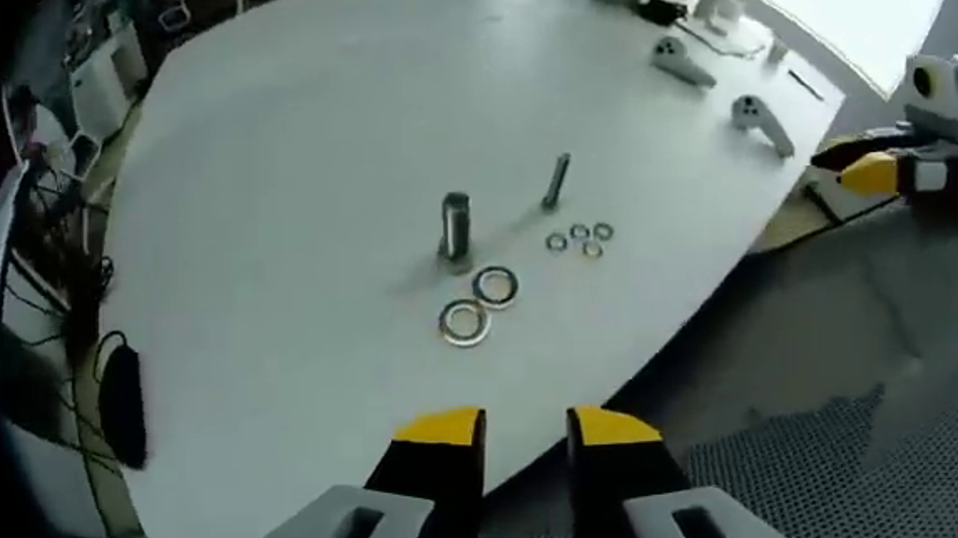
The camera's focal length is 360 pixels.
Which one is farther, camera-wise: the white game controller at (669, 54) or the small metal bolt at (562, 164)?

white game controller

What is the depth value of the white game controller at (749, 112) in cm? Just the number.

46.3

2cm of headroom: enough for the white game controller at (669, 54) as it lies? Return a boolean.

false

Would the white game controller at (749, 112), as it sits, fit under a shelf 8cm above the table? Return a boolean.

true

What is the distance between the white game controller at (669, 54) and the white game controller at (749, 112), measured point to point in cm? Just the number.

17.7

